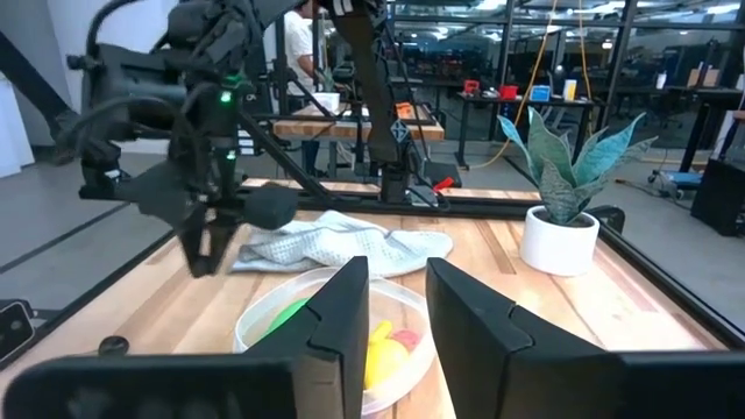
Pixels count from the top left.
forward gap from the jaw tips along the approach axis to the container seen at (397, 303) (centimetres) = 25.6
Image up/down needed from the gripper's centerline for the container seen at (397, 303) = down
